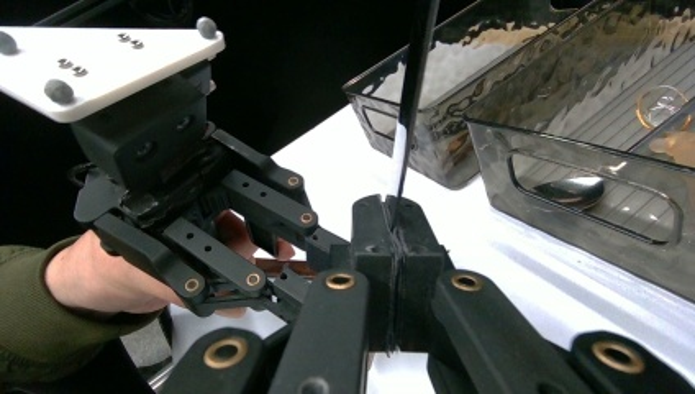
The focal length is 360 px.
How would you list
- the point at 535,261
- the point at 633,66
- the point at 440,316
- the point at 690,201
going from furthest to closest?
the point at 633,66, the point at 535,261, the point at 690,201, the point at 440,316

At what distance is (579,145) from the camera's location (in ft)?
0.52

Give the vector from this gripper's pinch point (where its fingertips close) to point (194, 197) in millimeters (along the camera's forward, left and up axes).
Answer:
(41, 75, 6)

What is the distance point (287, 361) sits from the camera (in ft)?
0.17

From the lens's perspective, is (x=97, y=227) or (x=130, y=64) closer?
(x=130, y=64)

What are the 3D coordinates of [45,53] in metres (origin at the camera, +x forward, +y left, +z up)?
(0.113, 0.096, 0.046)

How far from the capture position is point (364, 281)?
2.76 inches

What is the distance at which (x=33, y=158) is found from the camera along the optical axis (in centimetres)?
79.5

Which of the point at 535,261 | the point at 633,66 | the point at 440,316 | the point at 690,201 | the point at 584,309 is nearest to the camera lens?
the point at 440,316

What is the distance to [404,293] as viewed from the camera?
77 millimetres

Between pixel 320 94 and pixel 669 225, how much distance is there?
91.2 centimetres

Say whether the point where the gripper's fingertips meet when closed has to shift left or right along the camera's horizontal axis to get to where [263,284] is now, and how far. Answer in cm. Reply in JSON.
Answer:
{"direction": "left", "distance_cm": 4.0}

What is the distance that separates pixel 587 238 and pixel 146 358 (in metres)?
0.34

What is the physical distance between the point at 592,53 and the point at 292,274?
285mm

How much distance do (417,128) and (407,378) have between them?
0.17 meters

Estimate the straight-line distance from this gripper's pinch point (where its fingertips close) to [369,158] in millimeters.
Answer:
287

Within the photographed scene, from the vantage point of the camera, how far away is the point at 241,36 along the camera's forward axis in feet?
2.89

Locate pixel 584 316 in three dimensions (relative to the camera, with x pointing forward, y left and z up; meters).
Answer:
(0.177, -0.119, -0.060)

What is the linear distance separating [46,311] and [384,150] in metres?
0.30

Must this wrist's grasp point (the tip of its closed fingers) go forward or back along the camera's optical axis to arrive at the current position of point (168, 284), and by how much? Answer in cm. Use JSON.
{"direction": "forward", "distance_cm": 2.2}

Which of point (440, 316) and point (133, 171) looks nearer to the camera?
point (440, 316)

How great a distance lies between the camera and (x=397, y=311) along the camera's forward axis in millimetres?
79

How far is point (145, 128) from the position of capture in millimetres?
121

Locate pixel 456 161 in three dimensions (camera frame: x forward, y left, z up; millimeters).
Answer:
(279, -86, 28)

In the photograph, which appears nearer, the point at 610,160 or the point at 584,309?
the point at 610,160

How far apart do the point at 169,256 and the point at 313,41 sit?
0.94 metres

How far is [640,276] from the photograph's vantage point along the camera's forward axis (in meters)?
0.18
